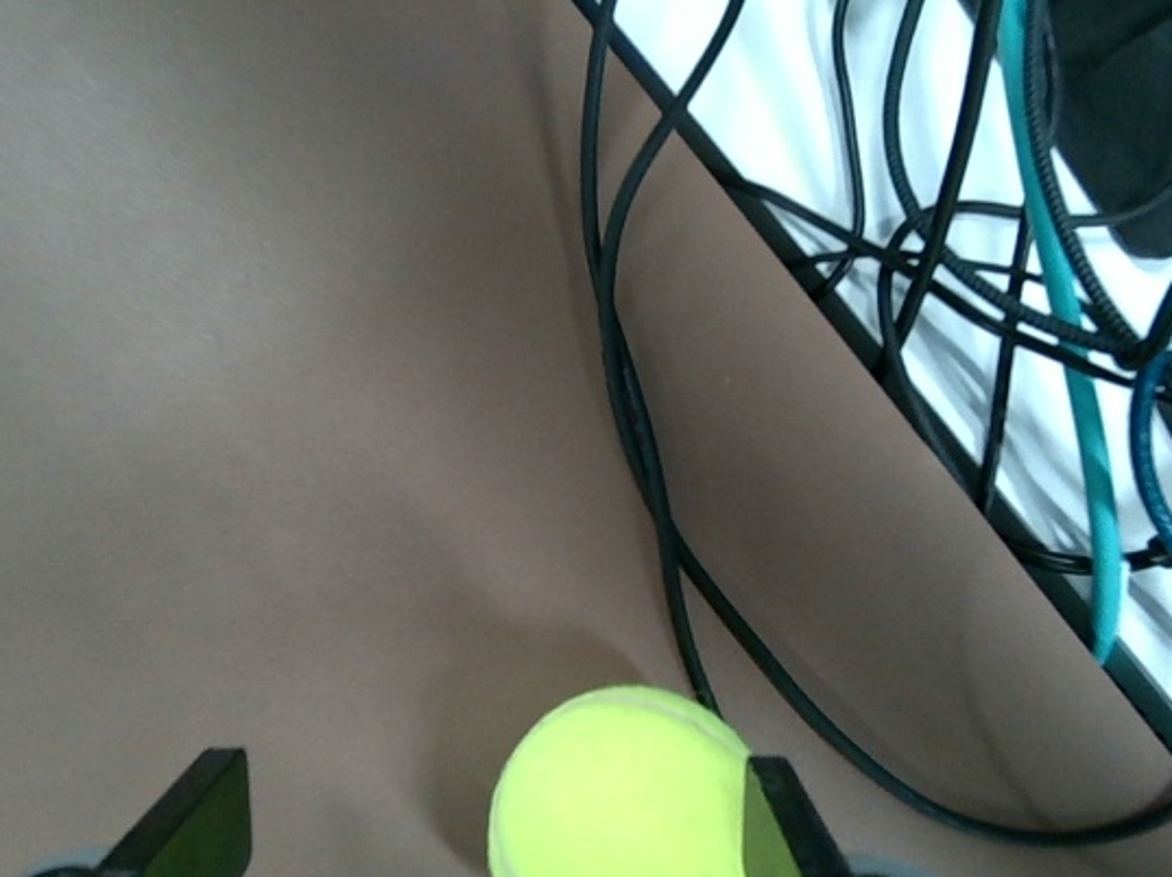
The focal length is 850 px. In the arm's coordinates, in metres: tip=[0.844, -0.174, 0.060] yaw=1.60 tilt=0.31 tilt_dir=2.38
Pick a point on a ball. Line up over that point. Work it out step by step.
Ball: pixel (618, 832)
Where the gripper would land: (465, 716)
Offset right in the picture ≈ 0.024 m
Offset up in the picture ≈ -0.013 m
Picture right, in the arm's axes = (cos(yaw), sin(yaw)) = (cos(1.60), sin(1.60)) = (-0.029, 1.000)
Picture up, in the arm's axes = (-sin(yaw), cos(yaw)) = (-1.000, -0.029)
Move = offset right · picture right + offset up · picture up = 0.024 · (-0.029, 1.000) + (-0.013) · (-1.000, -0.029) = (0.012, 0.024) m
Goal = tip + move = (0.844, -0.174) + (0.012, 0.024) = (0.856, -0.150) m
Distance to move = √(0.012² + 0.024²) = 0.027 m
Lined up to begin with (within 0.02 m)? 0.027 ≥ 0.02, so no
